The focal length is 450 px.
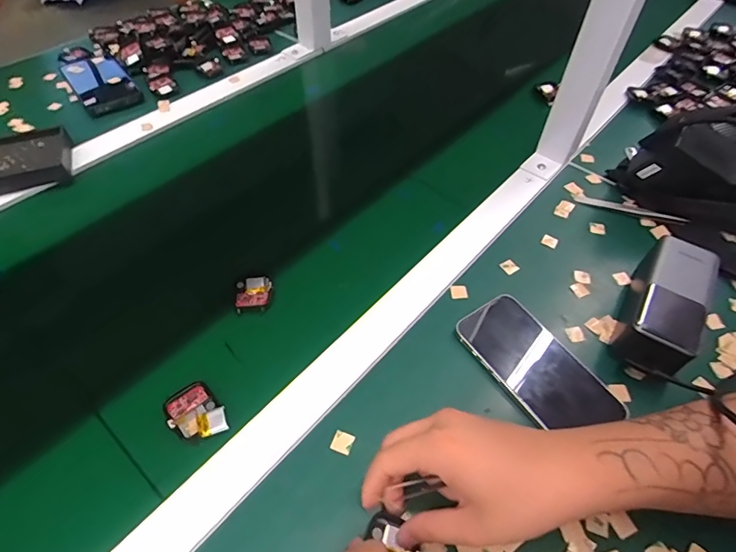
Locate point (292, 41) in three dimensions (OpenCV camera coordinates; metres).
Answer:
(-0.133, -0.412, 0.794)

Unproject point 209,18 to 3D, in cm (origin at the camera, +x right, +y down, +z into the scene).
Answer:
(-26.9, -43.7, 76.6)

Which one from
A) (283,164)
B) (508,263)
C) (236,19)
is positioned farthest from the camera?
(283,164)

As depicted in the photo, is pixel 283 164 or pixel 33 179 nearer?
pixel 33 179

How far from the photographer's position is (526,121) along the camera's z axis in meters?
0.787

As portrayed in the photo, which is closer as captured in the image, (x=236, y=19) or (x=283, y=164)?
(x=236, y=19)

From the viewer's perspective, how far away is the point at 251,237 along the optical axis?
38.78 inches

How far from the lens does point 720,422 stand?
295 millimetres

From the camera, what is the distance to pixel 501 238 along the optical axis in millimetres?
488

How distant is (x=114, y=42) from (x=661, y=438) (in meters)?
0.892

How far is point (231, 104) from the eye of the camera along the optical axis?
70.0cm

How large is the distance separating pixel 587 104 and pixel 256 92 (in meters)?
0.497

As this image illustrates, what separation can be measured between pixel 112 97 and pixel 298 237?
0.476 meters

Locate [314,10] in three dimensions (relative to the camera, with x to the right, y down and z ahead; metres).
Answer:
(-0.086, -0.430, 0.730)

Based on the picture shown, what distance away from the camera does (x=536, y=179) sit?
0.566m

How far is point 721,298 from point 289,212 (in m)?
0.781

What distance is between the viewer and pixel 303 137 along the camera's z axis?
3.009ft

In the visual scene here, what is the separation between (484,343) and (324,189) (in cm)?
70.8

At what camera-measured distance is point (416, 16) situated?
3.322 ft

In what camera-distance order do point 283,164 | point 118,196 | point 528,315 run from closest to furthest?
point 528,315 < point 118,196 < point 283,164

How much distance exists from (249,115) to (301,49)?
14.4 centimetres

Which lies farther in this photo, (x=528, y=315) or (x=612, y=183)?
(x=612, y=183)

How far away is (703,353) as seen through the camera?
0.420 meters
